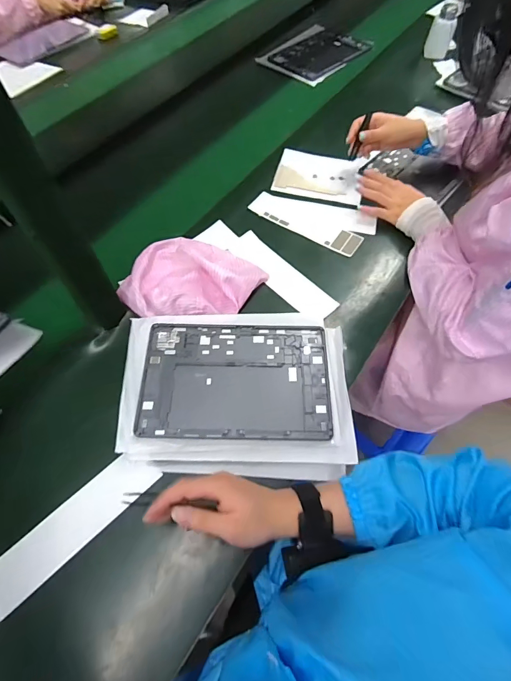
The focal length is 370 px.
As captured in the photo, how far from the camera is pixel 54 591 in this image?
1.392 ft

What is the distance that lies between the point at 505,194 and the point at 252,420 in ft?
1.361

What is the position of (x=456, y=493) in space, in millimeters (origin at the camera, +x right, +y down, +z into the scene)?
(200, 153, 372)

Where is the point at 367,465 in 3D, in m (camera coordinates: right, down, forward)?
(0.126, 0.140, 0.420)

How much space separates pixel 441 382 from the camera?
0.656 meters

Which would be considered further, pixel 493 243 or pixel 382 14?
pixel 382 14

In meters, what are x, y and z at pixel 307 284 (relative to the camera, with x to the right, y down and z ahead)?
(0.087, -0.094, 0.626)

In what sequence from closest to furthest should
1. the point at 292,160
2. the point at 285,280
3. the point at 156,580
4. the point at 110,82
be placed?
the point at 156,580, the point at 285,280, the point at 292,160, the point at 110,82

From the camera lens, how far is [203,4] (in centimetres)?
124.5

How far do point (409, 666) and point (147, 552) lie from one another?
0.334 metres

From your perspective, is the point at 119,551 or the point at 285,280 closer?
the point at 119,551

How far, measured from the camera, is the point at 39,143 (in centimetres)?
154.7

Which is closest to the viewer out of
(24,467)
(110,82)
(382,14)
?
(24,467)

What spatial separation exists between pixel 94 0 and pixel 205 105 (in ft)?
2.339

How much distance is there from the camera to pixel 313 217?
0.709 m

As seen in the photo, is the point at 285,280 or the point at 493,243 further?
the point at 285,280

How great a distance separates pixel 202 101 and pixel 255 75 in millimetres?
175

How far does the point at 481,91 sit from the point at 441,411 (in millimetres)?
506

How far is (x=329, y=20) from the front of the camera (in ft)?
3.767

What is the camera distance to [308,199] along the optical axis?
2.403 ft

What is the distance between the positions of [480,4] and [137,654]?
78.7 centimetres

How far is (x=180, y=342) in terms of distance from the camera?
54.6cm

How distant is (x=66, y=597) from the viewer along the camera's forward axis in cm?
42.6
